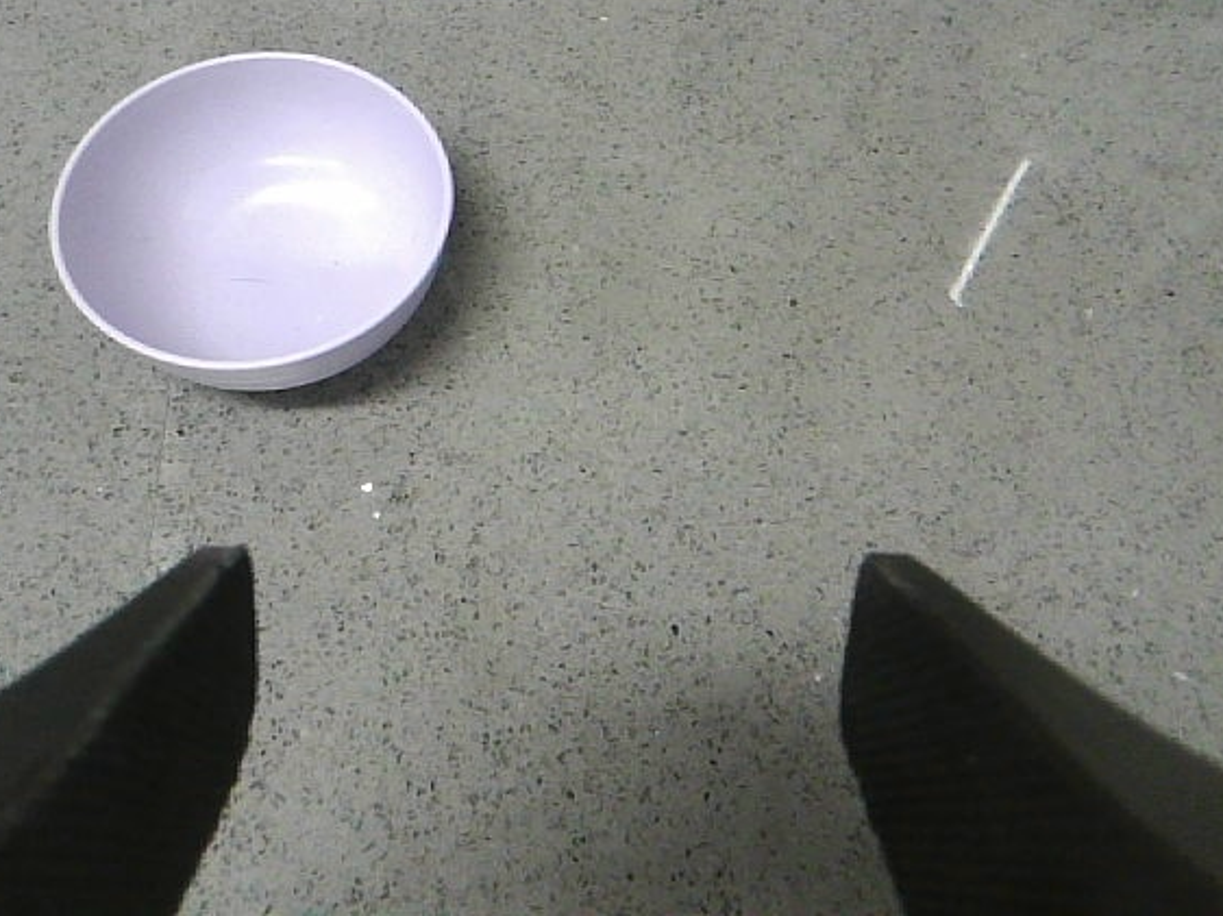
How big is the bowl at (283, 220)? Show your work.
Real span ≈ 13.3 cm
Opposite edges: (51, 220), (449, 220)
Span in the image = 449 - 51 = 398 px
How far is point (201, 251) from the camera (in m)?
0.410
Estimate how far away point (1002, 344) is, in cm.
41.2
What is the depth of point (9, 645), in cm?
35.3
